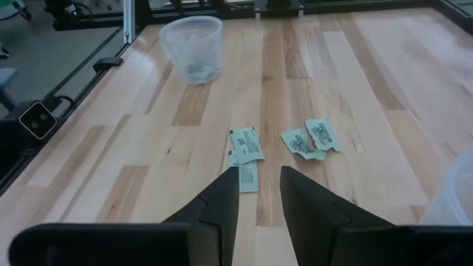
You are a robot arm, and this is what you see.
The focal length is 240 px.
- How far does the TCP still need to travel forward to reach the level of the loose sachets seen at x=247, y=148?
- about 7 in
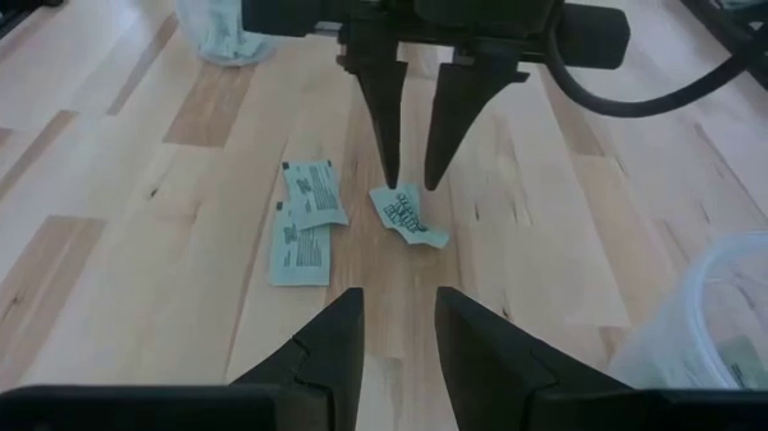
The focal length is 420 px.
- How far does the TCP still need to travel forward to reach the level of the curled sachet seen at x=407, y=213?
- about 6 in
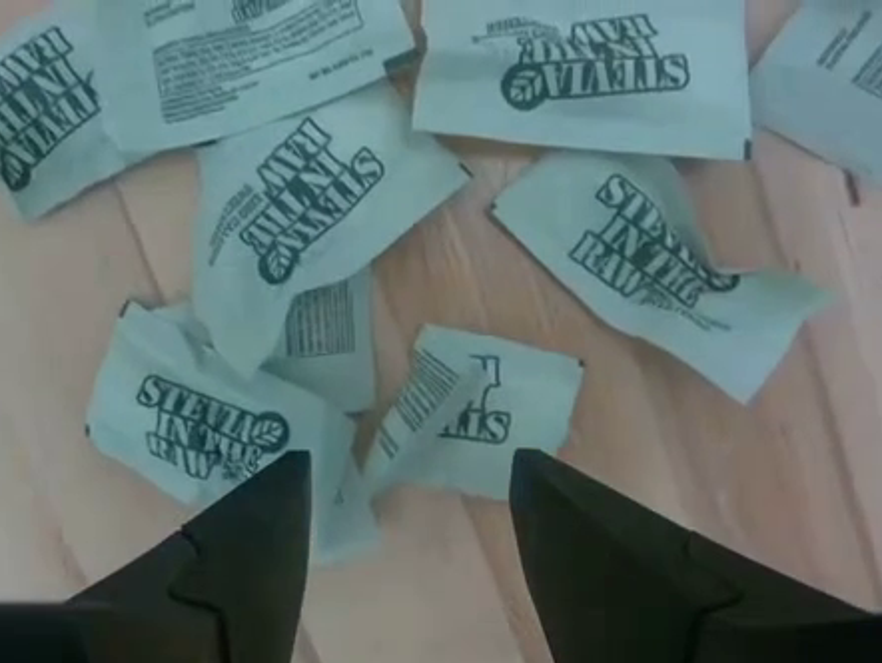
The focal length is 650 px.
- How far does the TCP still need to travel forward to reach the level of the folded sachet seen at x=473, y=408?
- about 1 in
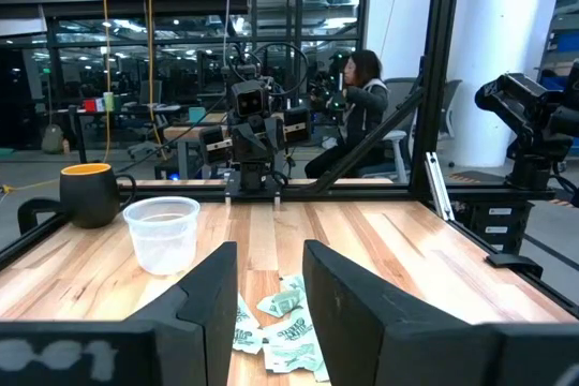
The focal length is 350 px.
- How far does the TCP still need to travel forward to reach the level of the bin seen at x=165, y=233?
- about 12 in
